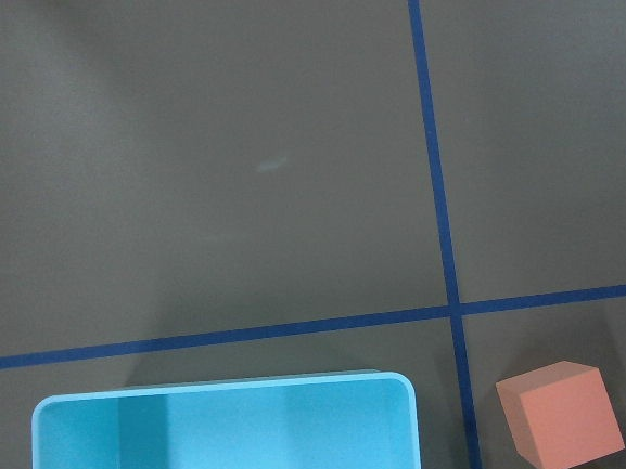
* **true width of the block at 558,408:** 0.079 m
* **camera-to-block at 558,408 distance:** 0.364 m
